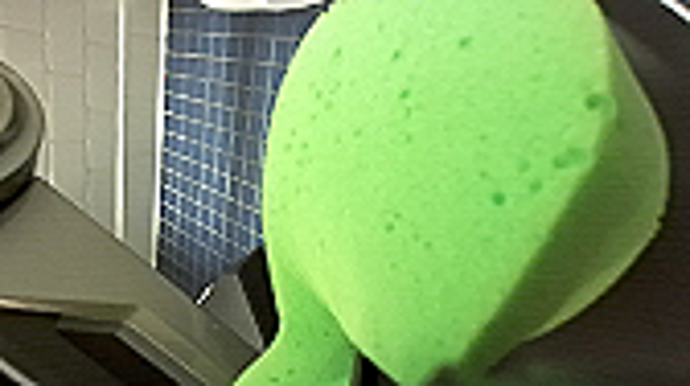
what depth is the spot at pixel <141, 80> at approximately 95.5 cm
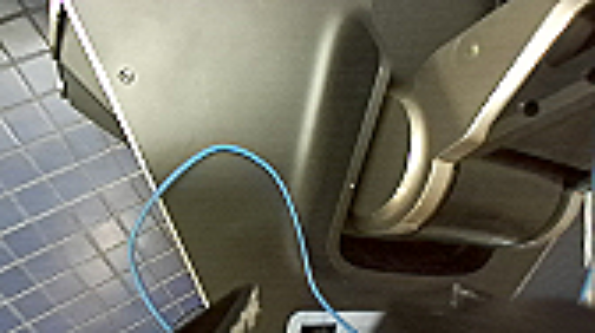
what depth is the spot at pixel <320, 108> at approximately 26.3 cm
